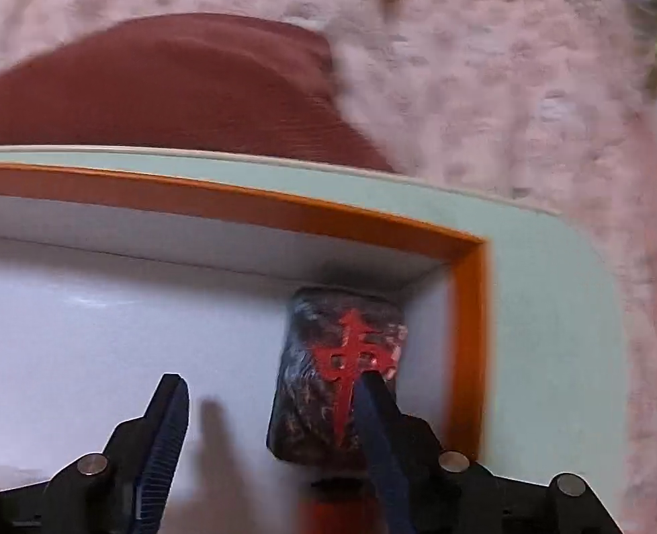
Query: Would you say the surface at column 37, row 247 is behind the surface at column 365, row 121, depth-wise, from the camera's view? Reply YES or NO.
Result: NO
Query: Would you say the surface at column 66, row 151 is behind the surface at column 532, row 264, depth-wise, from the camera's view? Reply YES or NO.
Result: NO
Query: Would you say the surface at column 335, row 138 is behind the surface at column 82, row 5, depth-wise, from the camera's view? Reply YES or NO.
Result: NO
